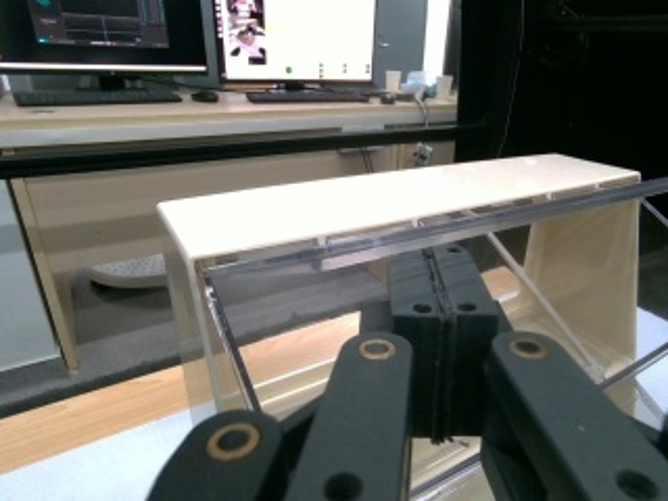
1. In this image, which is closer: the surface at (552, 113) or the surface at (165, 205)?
surface at (165, 205)
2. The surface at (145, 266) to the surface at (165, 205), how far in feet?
5.4
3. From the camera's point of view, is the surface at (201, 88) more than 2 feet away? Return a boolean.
True
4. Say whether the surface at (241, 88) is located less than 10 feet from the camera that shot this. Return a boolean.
True
